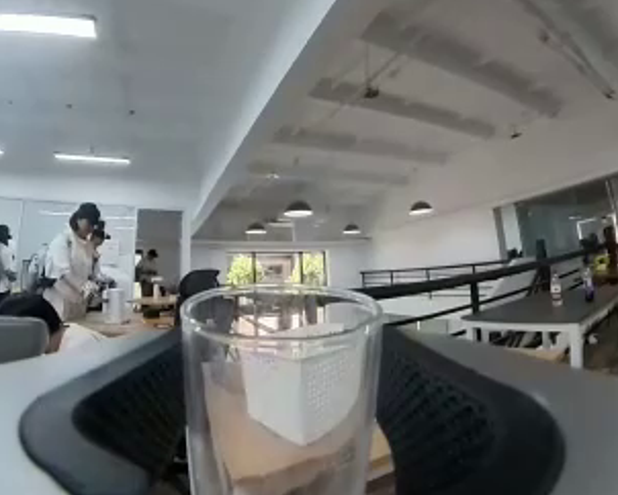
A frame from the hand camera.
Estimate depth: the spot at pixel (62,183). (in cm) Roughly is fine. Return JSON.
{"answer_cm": 476}
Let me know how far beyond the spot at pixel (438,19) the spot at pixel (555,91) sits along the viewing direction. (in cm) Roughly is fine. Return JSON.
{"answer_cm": 144}
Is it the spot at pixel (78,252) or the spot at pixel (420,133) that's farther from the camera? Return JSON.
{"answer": "spot at pixel (420,133)"}
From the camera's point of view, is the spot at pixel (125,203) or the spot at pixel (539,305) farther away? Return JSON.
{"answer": "spot at pixel (125,203)"}
